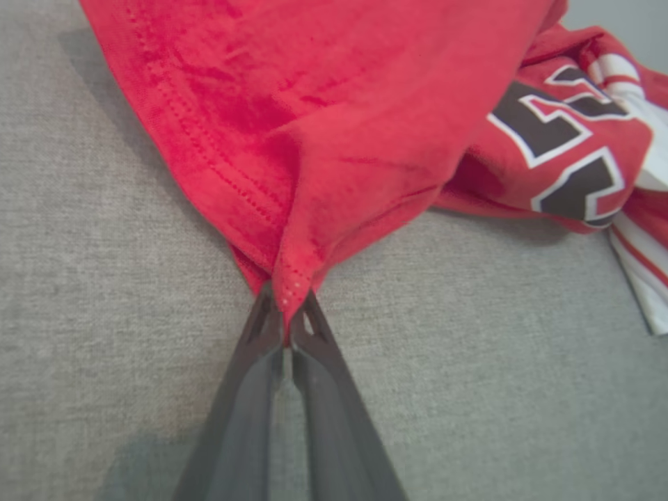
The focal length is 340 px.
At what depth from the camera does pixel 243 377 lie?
0.066 m

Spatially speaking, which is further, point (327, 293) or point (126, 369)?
point (327, 293)

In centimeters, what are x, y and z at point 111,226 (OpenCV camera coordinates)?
(-6.8, -0.8, 9.7)

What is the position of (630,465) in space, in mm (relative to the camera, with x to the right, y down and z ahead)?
(124, 90, 145)

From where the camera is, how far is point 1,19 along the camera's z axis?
0.116m

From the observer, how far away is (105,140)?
0.357 ft

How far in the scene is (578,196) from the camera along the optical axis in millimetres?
132

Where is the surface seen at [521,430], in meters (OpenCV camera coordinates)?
(0.070, 0.067, 0.131)

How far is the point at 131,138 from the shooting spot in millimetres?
113

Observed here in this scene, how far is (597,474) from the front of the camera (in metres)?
0.137

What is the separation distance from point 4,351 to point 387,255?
123 millimetres

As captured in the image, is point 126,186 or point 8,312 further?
point 126,186

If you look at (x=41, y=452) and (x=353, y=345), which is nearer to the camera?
(x=41, y=452)

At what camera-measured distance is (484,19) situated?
11.2 cm

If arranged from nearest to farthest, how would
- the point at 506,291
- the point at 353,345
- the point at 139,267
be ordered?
the point at 139,267
the point at 353,345
the point at 506,291

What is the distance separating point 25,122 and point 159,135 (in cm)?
4.6

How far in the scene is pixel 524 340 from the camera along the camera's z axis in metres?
0.150

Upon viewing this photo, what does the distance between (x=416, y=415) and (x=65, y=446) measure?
4.03 inches

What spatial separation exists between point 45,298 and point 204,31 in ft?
0.311

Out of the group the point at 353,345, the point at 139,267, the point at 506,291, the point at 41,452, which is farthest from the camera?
the point at 506,291

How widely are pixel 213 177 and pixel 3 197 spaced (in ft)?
0.202

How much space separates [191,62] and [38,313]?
88 millimetres

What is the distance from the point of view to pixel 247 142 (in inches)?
4.29
